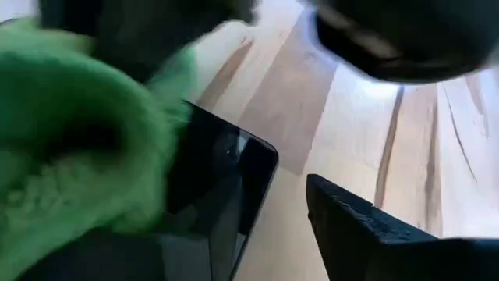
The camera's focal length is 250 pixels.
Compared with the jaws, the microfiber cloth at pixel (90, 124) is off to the left.
